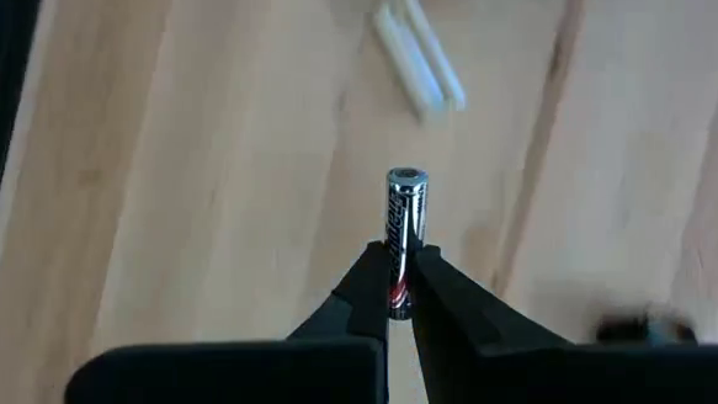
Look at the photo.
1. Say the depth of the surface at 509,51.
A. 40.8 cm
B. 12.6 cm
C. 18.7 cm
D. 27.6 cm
C
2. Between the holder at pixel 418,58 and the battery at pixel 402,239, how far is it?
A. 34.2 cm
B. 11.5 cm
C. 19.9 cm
B
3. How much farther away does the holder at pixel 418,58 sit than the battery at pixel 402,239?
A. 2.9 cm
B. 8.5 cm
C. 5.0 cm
B
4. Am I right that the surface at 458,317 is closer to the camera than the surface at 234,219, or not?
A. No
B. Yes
B
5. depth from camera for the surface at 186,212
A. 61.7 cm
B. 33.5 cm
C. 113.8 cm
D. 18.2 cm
D
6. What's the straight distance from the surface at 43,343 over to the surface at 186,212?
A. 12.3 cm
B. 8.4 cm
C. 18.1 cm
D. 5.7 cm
B
